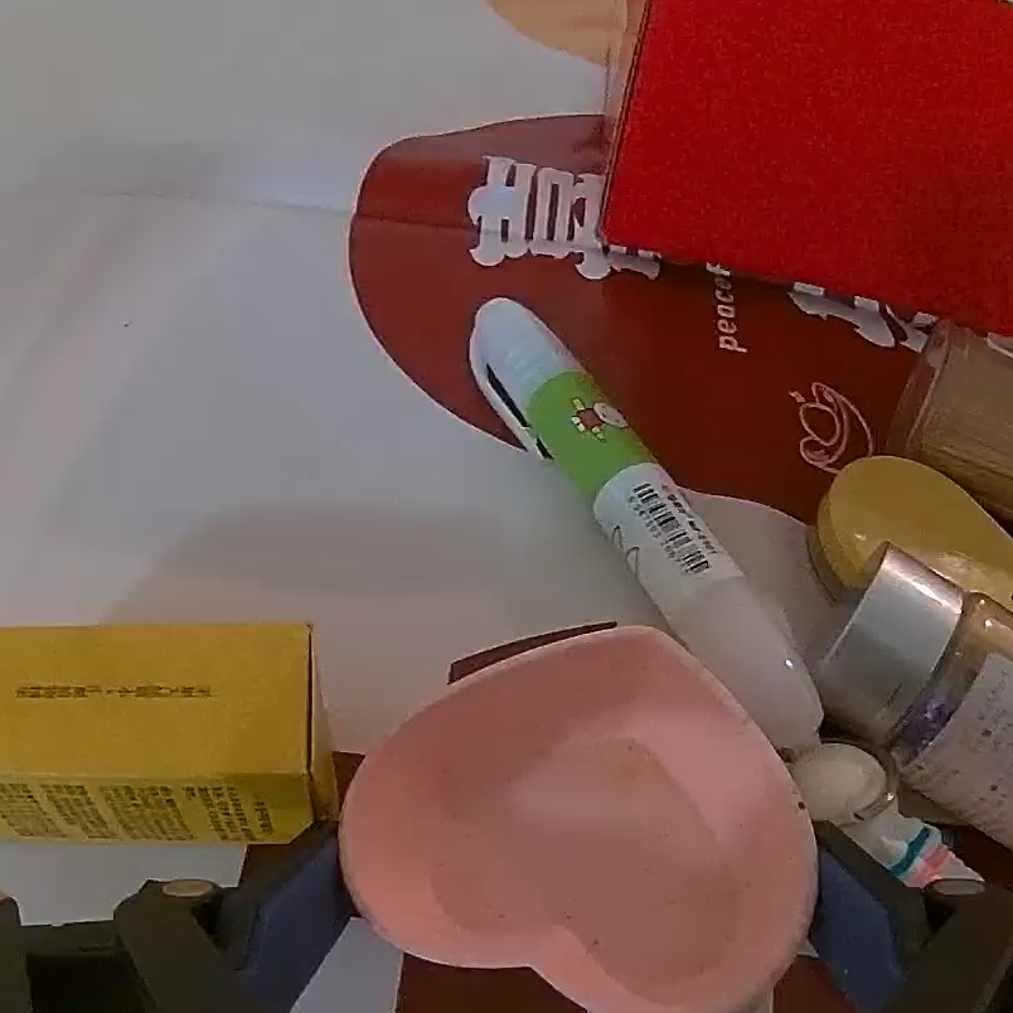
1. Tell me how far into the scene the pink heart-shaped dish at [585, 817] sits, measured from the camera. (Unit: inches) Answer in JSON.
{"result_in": 5.4}
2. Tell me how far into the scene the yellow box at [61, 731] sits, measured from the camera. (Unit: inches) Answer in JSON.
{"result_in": 5.4}
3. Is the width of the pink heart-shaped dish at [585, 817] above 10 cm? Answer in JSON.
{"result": false}
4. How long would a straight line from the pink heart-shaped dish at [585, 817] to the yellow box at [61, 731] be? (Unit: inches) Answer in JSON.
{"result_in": 3.4}
